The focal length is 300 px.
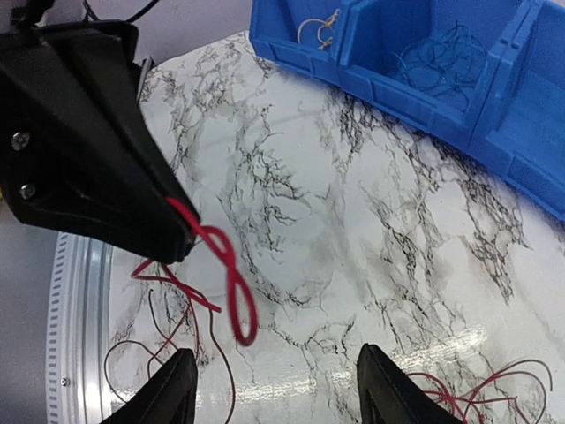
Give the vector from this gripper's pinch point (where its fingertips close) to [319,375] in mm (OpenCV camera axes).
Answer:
(33, 77, 118)

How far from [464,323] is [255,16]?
0.411 meters

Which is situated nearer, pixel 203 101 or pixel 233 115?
pixel 233 115

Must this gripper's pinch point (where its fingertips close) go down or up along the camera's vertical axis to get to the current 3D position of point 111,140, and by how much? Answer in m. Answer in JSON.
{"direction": "up", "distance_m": 0.070}

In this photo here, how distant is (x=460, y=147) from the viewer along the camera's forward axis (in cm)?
24.0

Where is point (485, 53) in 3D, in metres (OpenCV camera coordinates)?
(0.294, -0.217, 0.315)

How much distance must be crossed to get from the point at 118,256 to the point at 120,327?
0.280ft

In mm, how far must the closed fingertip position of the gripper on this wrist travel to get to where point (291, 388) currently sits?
148

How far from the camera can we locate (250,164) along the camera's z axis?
13.06 inches

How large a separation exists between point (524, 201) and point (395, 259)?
0.483ft

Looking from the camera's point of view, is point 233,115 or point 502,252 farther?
point 233,115

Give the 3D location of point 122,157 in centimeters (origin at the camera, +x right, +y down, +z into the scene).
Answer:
(-4.0, -1.4, 7.2)

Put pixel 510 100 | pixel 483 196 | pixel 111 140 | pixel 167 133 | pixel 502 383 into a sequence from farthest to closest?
pixel 167 133 > pixel 510 100 > pixel 483 196 > pixel 502 383 > pixel 111 140

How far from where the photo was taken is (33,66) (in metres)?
0.061

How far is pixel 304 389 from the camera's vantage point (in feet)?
0.685

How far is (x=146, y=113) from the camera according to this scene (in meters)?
0.452

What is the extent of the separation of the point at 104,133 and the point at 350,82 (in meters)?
0.282

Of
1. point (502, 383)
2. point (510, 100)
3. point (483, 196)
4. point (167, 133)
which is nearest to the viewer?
point (502, 383)

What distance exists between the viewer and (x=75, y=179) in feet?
0.322

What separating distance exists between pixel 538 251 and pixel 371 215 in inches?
6.49

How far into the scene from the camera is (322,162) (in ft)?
1.005

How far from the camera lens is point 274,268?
0.266 meters

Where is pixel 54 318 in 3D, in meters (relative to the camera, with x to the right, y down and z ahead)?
(-0.290, 0.143, 0.310)

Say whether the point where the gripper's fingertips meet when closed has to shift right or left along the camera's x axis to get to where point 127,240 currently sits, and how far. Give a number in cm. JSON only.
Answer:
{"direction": "left", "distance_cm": 4.5}

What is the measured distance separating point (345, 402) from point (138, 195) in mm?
213

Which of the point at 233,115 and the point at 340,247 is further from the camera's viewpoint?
the point at 233,115

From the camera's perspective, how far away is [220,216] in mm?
309
